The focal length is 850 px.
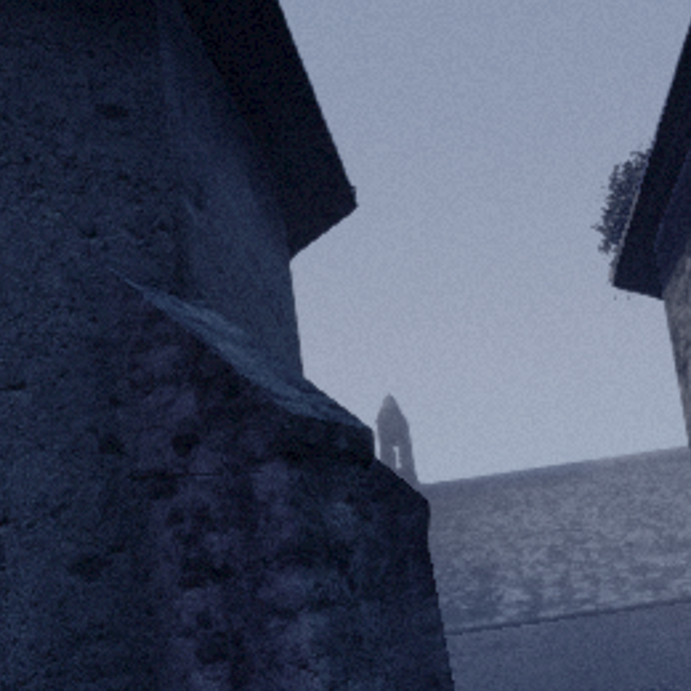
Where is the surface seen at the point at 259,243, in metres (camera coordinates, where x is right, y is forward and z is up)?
(-0.66, 7.50, 0.75)

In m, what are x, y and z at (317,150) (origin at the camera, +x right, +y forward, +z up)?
(-0.18, 8.09, 1.61)

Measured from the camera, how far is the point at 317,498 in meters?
4.30

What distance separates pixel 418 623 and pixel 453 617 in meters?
22.3

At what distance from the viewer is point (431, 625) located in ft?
23.4

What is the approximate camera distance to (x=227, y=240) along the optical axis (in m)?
6.53

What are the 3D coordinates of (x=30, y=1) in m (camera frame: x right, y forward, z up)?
(-1.72, 5.59, 1.84)

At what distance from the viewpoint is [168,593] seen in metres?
4.47

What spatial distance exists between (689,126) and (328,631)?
640 centimetres

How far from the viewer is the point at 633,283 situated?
11.2 metres

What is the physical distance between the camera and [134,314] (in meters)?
4.96

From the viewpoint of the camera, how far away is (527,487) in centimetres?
3416

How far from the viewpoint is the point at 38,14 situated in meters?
5.58

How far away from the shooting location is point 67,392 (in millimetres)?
4815

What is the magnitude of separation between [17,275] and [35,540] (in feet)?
4.69

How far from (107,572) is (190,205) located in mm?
2424
